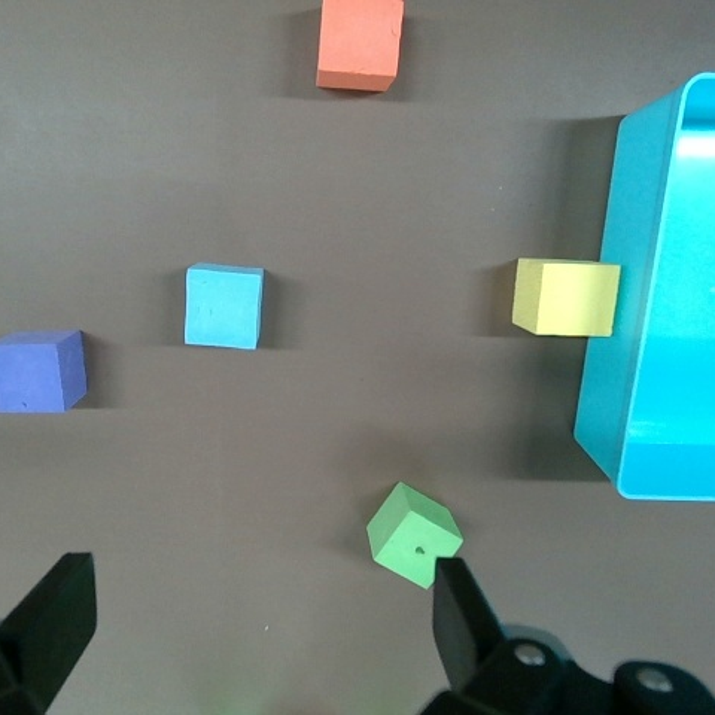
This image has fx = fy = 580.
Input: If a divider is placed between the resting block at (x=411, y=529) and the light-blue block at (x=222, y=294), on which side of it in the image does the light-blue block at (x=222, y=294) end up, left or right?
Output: left
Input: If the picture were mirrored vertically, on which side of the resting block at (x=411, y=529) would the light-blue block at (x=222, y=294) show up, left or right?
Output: left
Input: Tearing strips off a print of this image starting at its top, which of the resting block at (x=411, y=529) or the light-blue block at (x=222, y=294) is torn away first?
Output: the light-blue block
